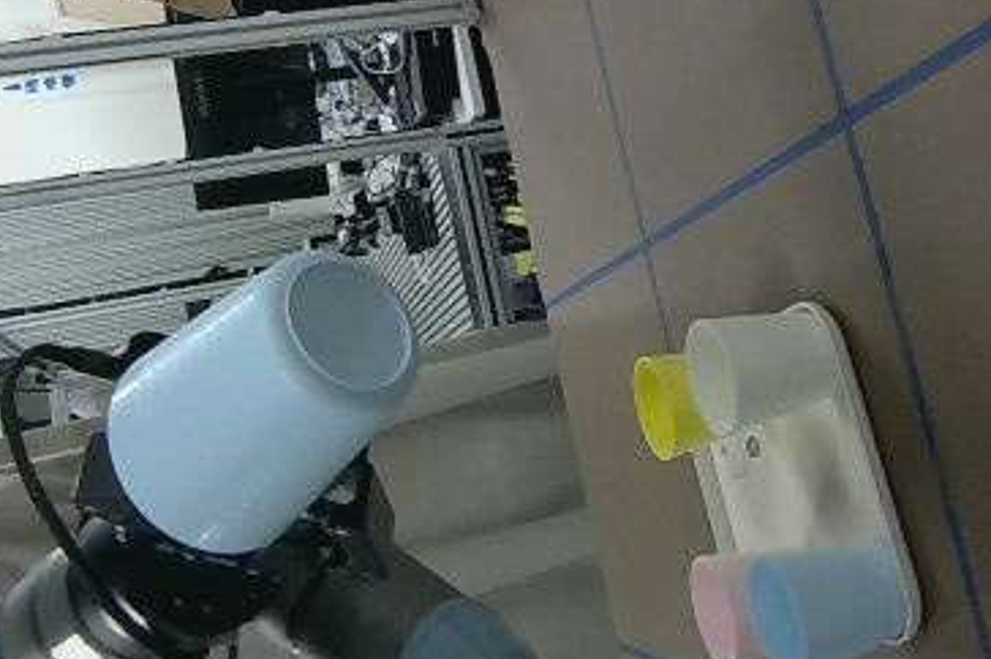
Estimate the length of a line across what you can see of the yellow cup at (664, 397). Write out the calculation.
Real size ≈ 7.3 cm
Edges: (649, 357), (685, 451)
Size in the image = √((685 - 649)² + (451 - 357)²) = 101 px
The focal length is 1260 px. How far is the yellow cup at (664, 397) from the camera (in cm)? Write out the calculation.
Depth = focal length · real size / size in the image = 1260 · 7.3 / 101 = 91.1 cm
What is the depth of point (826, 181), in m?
0.798
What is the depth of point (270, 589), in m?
0.594
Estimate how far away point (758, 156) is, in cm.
88.7
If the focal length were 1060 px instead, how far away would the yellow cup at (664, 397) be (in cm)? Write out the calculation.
Depth = focal length · real size / size in the image = 1060 · 7.3 / 101 = 76.6 cm
